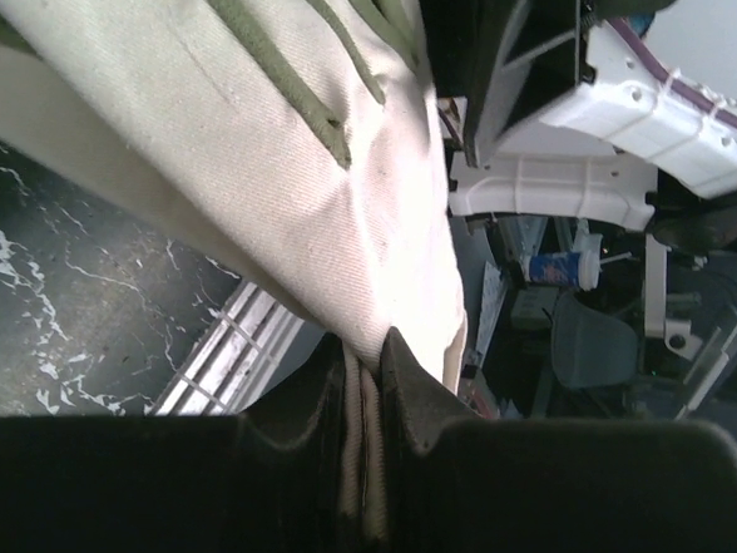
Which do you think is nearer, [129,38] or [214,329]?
[129,38]

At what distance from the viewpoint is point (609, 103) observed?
12.84 inches

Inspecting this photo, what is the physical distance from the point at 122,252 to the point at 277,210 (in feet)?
1.037

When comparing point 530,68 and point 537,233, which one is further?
point 537,233

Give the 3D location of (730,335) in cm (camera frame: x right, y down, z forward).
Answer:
(44.9, 7.3, 60.4)

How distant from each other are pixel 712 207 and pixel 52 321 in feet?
1.700

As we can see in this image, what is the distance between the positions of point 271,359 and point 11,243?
0.263 meters

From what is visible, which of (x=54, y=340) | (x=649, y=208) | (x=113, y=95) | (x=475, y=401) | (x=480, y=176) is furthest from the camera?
(x=475, y=401)

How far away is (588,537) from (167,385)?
1.432 feet

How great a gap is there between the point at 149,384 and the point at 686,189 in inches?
19.30

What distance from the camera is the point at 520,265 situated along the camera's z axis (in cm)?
111.9

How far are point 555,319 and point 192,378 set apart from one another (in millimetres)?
1826

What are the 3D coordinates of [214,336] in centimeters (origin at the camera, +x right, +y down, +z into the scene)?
(-14.3, 5.6, 45.7)

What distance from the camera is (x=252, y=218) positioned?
0.110 meters

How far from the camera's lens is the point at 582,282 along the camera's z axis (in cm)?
105.9

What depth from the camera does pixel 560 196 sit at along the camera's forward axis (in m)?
0.479

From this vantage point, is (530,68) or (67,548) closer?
(67,548)

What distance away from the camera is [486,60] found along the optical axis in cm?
16.1

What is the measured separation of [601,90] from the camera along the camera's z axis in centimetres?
31.8

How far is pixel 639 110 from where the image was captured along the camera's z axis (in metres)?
0.332

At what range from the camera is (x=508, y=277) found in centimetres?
111.7

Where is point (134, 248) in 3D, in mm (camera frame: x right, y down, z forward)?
(-186, -22, 389)

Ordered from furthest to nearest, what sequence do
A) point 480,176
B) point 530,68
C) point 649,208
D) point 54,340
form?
point 480,176 → point 649,208 → point 54,340 → point 530,68
